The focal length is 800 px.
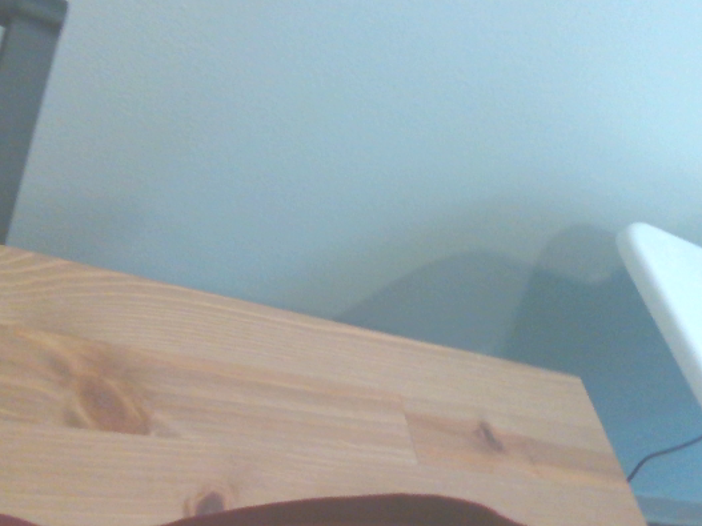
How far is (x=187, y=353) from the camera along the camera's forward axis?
0.382 m

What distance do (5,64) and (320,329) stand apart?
0.219m

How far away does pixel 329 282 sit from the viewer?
793 mm

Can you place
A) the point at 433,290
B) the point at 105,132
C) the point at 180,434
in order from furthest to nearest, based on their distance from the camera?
the point at 433,290 → the point at 105,132 → the point at 180,434

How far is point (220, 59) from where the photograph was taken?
1.965 ft

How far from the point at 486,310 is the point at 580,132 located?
0.779ft

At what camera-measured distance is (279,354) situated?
0.416m

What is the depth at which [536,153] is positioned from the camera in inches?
28.20

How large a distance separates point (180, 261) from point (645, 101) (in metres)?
0.432

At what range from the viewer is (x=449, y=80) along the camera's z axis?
0.646 m

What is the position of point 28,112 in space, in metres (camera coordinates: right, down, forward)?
(-0.174, -0.082, 0.439)

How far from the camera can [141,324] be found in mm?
379

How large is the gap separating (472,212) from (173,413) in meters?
0.459

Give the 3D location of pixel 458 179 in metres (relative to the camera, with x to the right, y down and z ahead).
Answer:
(0.097, -0.076, 0.725)

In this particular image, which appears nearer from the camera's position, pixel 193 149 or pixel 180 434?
pixel 180 434

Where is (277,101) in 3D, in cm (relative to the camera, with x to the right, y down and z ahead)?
(-5.8, -12.7, 63.4)

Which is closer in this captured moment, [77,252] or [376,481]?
[376,481]

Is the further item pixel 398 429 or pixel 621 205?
pixel 621 205

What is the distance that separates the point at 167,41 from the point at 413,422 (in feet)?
1.079

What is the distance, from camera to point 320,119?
65.3 cm

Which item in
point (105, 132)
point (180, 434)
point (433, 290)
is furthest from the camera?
point (433, 290)

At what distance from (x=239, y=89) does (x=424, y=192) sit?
19.9 cm

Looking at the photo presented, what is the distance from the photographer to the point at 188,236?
719mm
